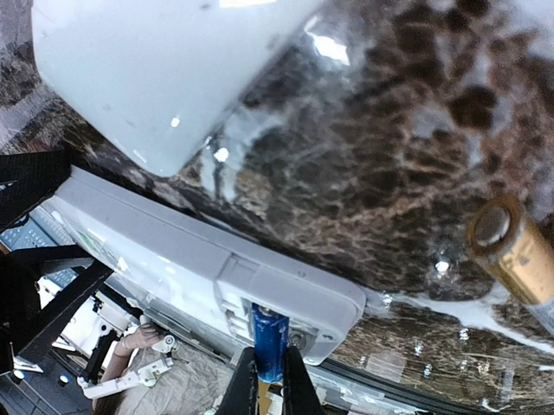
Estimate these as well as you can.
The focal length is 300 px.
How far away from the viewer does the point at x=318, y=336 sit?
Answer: About 0.072 m from the camera.
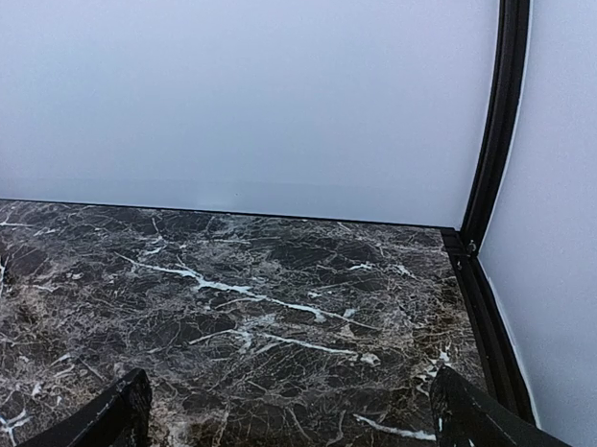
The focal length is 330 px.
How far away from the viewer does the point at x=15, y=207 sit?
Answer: About 0.498 m from the camera.
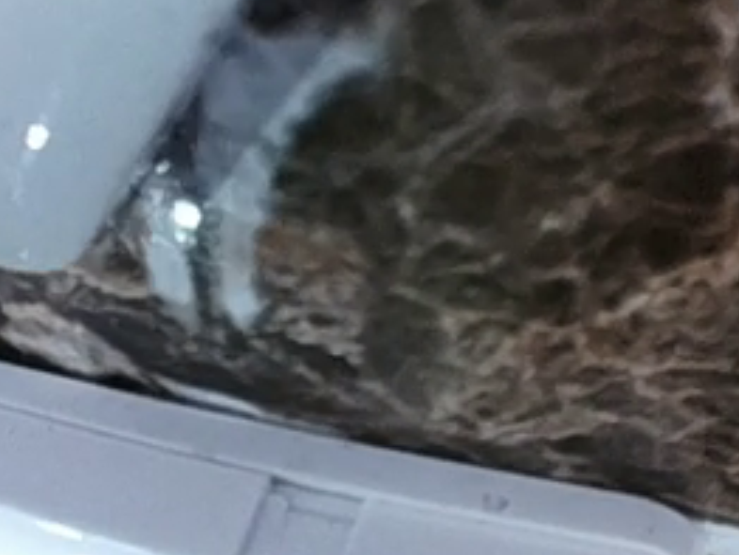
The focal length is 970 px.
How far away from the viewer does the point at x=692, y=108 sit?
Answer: About 0.044 m from the camera.
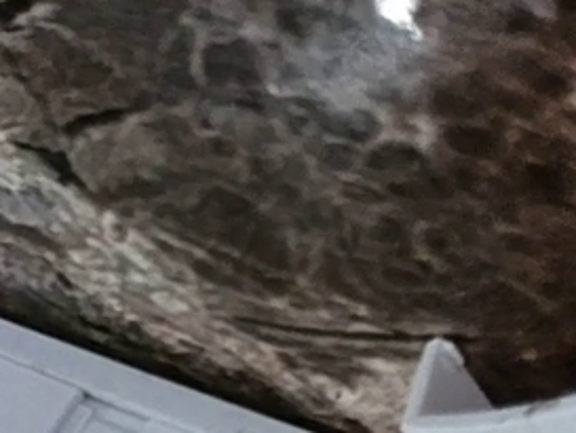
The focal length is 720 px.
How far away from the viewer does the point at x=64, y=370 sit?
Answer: About 0.072 m from the camera.
